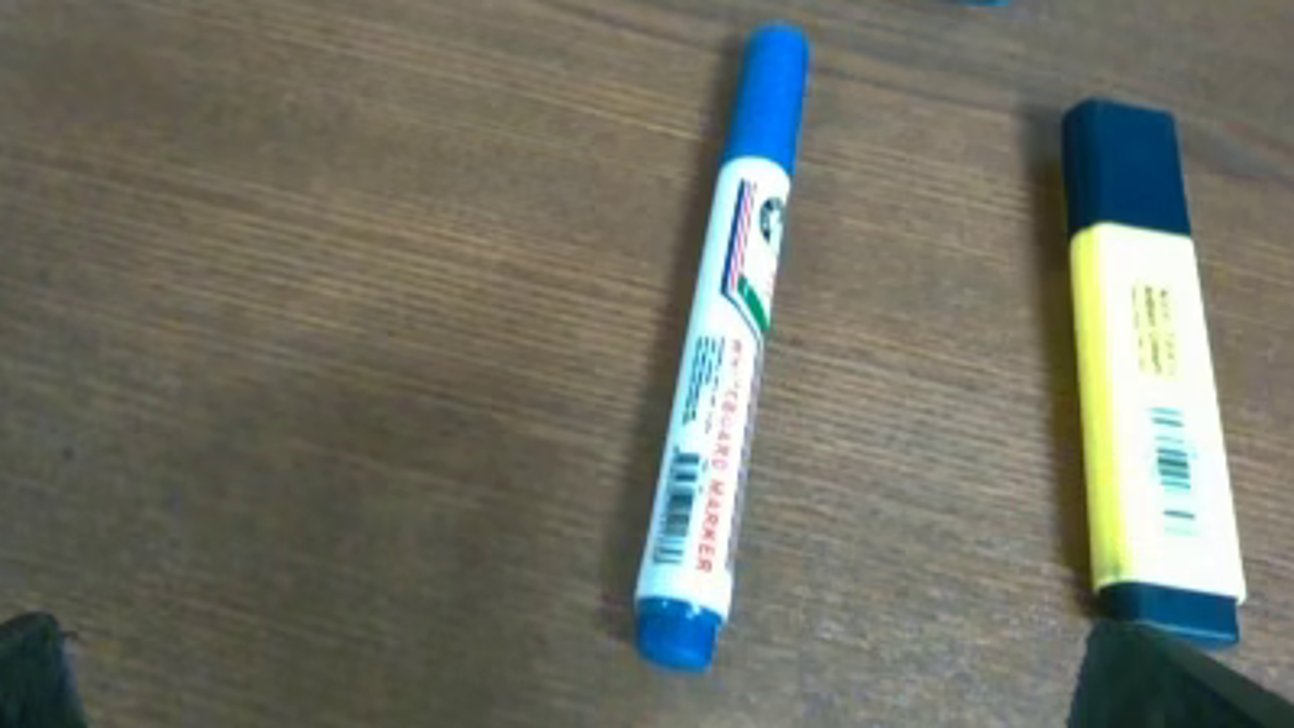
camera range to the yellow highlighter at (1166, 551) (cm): 19
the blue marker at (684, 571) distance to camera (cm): 17
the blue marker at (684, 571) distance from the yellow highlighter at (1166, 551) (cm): 9
